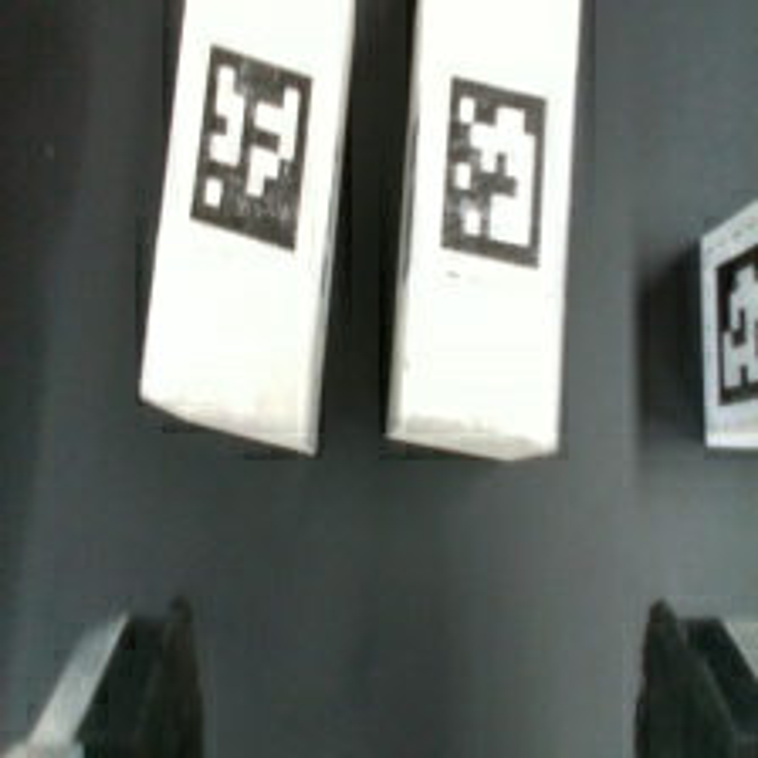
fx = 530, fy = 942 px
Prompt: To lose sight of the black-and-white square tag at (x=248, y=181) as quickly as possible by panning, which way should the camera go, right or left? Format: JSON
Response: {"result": "right"}

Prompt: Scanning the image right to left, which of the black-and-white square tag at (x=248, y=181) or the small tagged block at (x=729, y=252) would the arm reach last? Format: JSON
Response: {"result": "the black-and-white square tag"}

